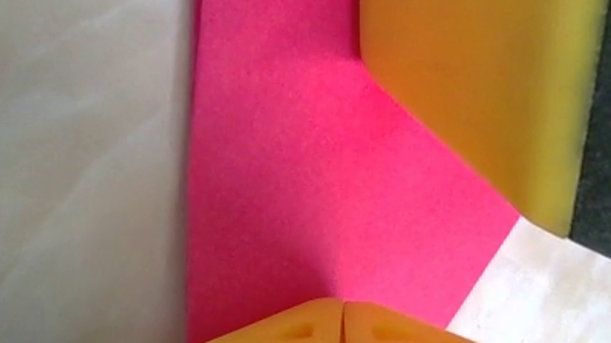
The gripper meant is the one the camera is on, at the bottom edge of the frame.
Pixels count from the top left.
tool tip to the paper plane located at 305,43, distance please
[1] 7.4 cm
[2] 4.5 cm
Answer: 2
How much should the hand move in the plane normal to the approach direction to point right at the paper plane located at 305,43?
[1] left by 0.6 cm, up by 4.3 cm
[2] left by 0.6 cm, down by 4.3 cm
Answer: 1
